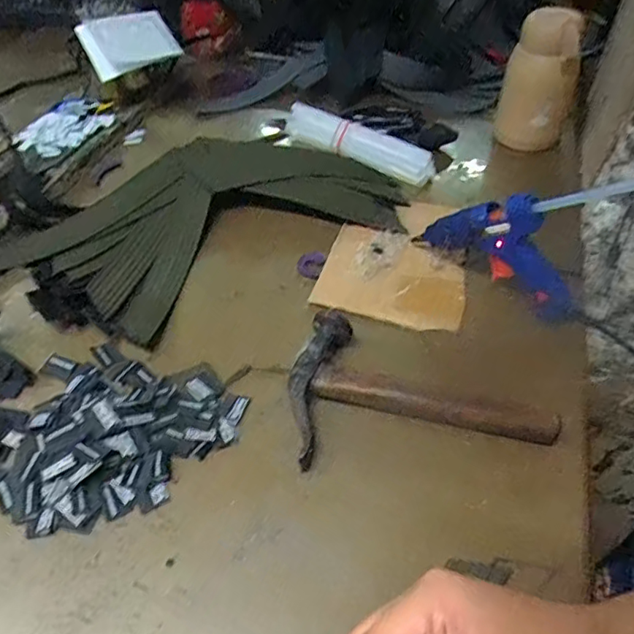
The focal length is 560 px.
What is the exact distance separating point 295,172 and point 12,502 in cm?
37.2

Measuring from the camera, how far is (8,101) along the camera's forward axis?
2.412ft

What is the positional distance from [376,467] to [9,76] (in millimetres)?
1078

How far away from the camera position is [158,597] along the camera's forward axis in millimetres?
322

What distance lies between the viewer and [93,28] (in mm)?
641

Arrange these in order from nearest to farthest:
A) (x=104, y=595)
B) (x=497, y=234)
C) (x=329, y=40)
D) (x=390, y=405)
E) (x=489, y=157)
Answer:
(x=104, y=595)
(x=390, y=405)
(x=497, y=234)
(x=489, y=157)
(x=329, y=40)

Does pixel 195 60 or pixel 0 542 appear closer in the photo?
pixel 0 542

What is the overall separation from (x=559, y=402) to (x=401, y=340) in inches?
5.19

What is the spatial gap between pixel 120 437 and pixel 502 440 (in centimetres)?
26.2

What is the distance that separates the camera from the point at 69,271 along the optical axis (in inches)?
18.56

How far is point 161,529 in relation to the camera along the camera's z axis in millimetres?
348

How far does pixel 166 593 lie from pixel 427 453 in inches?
7.44

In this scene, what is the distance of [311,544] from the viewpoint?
347 mm

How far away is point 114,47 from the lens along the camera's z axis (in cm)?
65.1

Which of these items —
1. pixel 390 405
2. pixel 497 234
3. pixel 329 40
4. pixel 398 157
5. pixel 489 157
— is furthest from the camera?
pixel 329 40

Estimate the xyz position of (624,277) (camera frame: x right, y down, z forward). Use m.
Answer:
(0.302, -0.039, 0.546)

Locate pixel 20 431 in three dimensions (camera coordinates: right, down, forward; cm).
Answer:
(-20.8, 8.0, 39.1)

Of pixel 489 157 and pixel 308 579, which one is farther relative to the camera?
pixel 489 157

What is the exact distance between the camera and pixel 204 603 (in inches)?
12.62

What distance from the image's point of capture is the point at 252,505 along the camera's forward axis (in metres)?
0.36

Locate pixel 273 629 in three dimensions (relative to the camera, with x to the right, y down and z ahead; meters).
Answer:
(-0.024, 0.176, 0.313)

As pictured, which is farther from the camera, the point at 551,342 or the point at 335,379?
the point at 551,342

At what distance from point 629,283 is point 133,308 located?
1.521 feet
